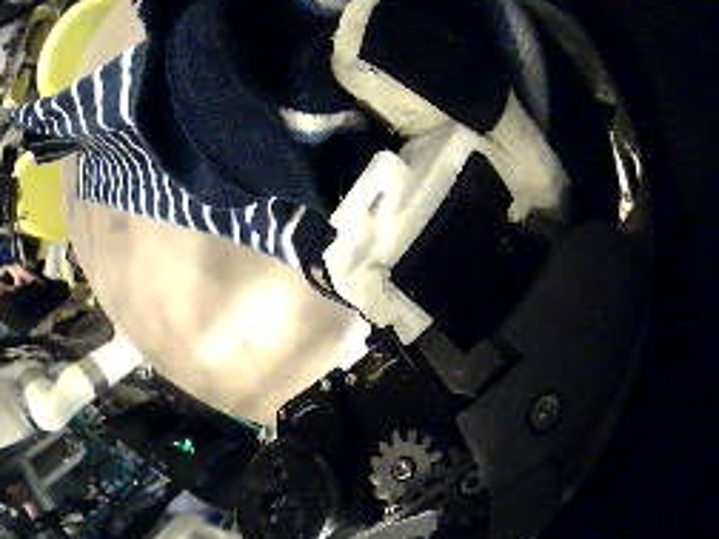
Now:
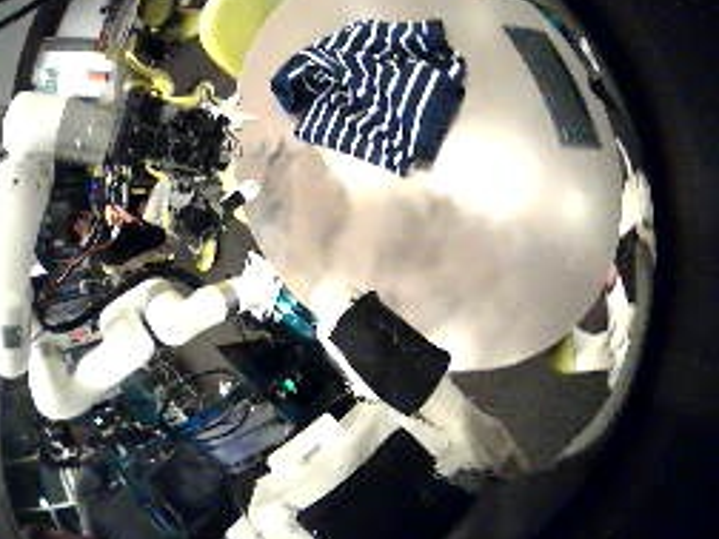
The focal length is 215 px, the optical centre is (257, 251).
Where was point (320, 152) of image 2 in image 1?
[119, 210]
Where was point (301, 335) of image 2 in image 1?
[183, 392]
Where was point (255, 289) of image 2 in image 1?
[120, 356]
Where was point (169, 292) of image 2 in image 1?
[34, 379]
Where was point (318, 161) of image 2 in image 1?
[119, 220]
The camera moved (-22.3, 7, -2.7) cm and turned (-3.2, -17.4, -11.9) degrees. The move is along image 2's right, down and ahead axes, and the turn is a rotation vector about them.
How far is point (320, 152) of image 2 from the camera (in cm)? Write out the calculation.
In image 1: (119, 210)
Lens distortion: too large to triangulate
Estimated depth ≈ 37.9 cm
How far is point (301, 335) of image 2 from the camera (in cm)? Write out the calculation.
In image 1: (183, 392)
Lens distortion: too large to triangulate
Estimated depth ≈ 55.9 cm
